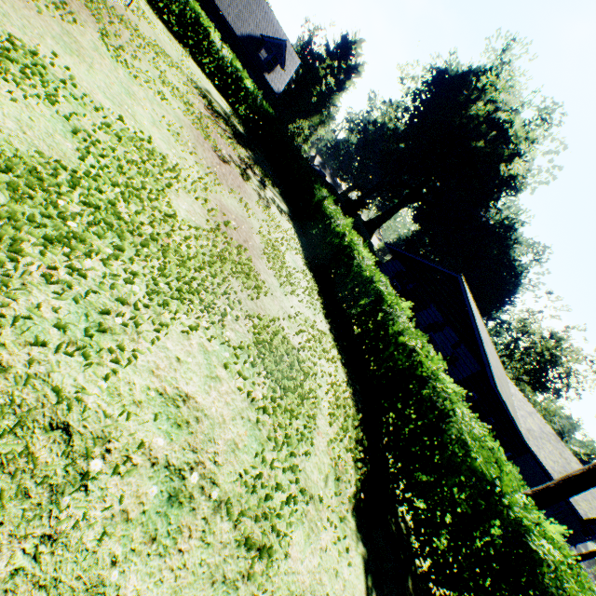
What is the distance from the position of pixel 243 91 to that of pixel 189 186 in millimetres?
21212

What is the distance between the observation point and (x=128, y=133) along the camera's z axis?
6250 millimetres

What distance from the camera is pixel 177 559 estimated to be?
2.94 meters

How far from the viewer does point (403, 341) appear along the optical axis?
963 centimetres

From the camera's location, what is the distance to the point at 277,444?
4.32 metres

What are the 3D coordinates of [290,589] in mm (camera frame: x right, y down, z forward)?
(-106, 3914, 4008)

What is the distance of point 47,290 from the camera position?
9.30ft

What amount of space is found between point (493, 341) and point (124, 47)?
70.6 metres

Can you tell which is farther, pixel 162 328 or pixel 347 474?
pixel 347 474

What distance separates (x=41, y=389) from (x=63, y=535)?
112 centimetres

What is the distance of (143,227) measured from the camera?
15.3ft

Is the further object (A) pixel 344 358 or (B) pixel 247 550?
(A) pixel 344 358

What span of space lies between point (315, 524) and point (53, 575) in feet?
12.0

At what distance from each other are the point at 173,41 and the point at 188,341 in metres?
23.0

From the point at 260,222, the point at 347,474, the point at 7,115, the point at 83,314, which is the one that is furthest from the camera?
the point at 260,222

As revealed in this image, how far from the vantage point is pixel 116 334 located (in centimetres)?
316

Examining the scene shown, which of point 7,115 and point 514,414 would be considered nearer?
point 7,115

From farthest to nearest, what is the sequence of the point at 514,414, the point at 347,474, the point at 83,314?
the point at 514,414, the point at 347,474, the point at 83,314

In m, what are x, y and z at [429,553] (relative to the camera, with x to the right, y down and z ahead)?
(2.87, 5.57, 6.49)

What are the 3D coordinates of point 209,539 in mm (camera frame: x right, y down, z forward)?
(-959, 2632, 3246)

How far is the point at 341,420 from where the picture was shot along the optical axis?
6980 millimetres

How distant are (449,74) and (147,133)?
46433 mm

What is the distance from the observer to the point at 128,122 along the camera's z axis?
673 centimetres
